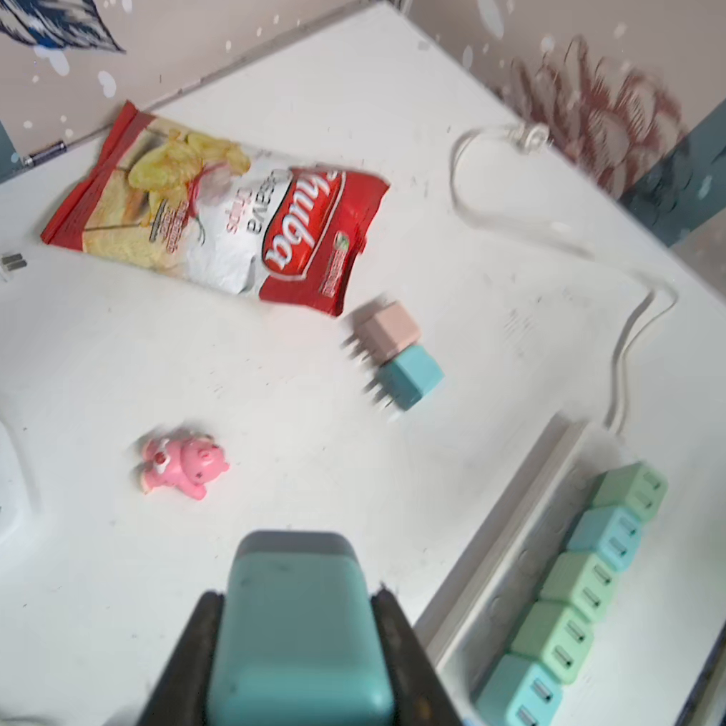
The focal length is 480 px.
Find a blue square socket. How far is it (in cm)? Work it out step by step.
Location: (605, 533)
Endpoints: (598, 555), (620, 505)
Apparent span = sqrt((620 - 598)^2 + (555 - 505)^2) = 55 px
Real span: about 4.0 cm
Depth = focal length * real span / apparent span = 480 * 4.0 / 55 = 34.9 cm
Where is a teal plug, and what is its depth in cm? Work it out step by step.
Location: (300, 694)
Endpoints: (214, 654), (383, 654)
Apparent span = 383 - 214 = 169 px
Real span: about 2.4 cm
Depth = focal length * real span / apparent span = 480 * 2.4 / 169 = 6.8 cm
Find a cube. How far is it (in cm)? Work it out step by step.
Location: (552, 638)
Endpoints: (540, 664), (573, 608)
Apparent span = sqrt((573 - 540)^2 + (664 - 608)^2) = 65 px
Real span: about 4.1 cm
Depth = focal length * real span / apparent span = 480 * 4.1 / 65 = 30.3 cm
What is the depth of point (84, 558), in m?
0.354
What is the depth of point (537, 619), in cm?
33.1
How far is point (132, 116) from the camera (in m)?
0.511
